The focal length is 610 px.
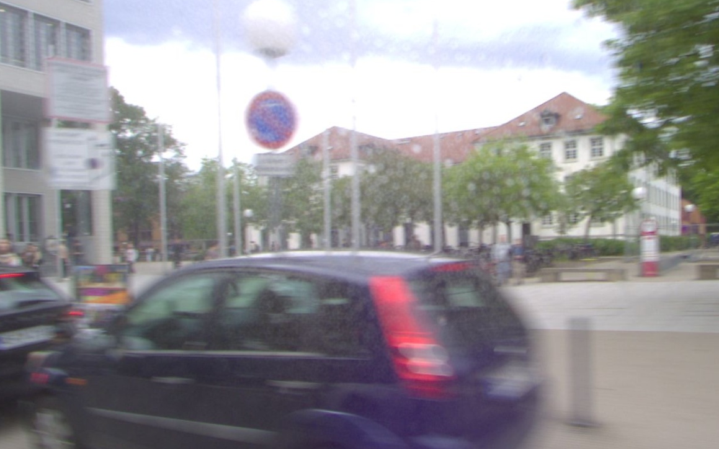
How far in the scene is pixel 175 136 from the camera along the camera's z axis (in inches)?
3041

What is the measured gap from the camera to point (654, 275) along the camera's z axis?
860 inches

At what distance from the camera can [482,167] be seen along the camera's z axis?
24.9 meters

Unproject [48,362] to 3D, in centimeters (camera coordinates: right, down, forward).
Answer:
(-215, 93, 445)

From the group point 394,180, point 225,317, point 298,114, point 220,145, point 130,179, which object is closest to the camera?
point 225,317

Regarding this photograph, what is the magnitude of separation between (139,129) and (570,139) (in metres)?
49.4

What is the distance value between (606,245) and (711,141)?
3784cm

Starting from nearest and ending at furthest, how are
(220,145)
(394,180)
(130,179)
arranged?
(220,145) < (394,180) < (130,179)

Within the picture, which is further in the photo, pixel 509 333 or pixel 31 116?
pixel 31 116

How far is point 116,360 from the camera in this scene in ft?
12.8

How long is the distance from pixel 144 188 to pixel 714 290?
70.8 m

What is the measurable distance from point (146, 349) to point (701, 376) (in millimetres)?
5397

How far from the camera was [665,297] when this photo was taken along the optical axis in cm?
1464

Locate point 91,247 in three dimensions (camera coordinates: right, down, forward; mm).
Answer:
(-15105, 1338, 36419)

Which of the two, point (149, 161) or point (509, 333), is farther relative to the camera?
point (149, 161)

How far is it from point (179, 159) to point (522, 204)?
58.9 m

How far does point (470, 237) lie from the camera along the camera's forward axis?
51844 millimetres

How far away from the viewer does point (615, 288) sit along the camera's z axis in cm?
1854

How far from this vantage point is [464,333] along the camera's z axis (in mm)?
2955

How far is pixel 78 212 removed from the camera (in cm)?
7626

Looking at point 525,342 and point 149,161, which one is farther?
point 149,161

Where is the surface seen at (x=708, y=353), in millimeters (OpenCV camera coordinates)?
(4392, 1550, 7181)

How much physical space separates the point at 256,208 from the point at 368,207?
9292 millimetres
